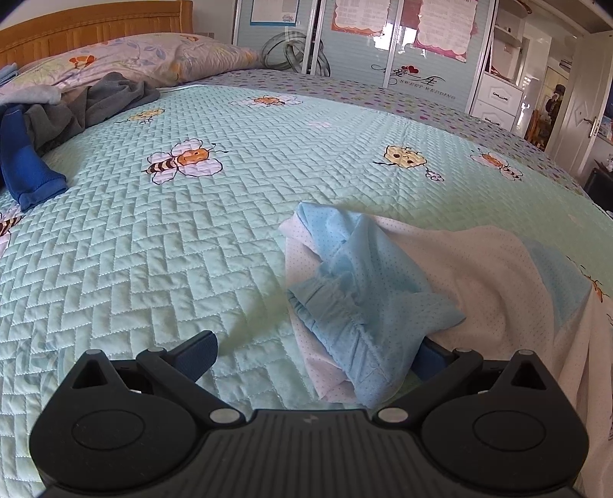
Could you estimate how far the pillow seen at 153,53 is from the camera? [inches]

29 in

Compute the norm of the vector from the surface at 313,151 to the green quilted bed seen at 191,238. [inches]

9 in

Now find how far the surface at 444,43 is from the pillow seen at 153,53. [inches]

79 in

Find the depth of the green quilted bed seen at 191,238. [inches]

9 in

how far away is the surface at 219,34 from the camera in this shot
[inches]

68 in

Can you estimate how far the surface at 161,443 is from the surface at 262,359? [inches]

4 in

